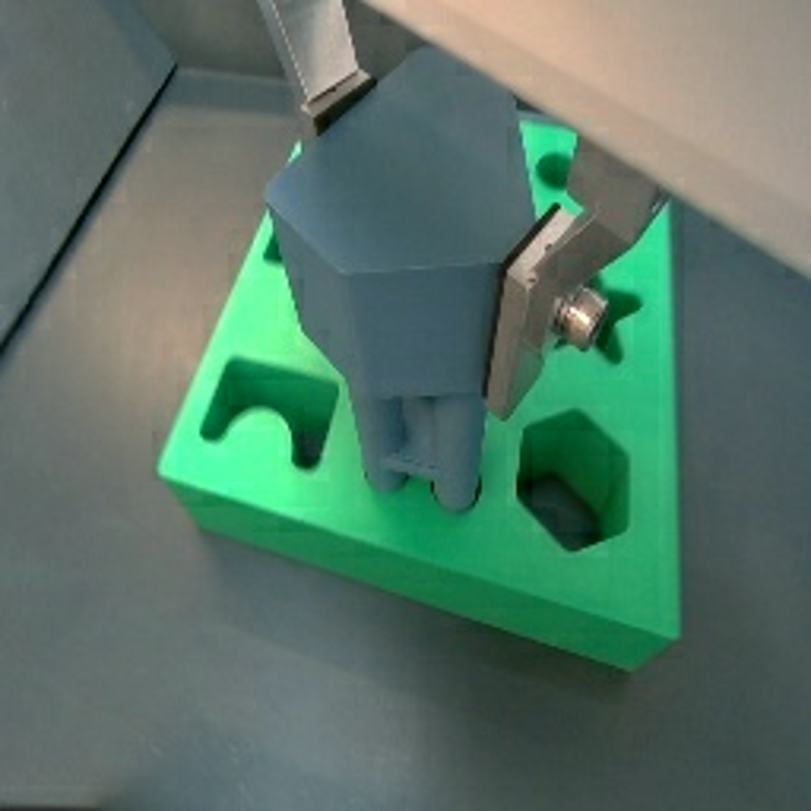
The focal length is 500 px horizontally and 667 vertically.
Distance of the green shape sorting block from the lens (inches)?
~10.0 inches
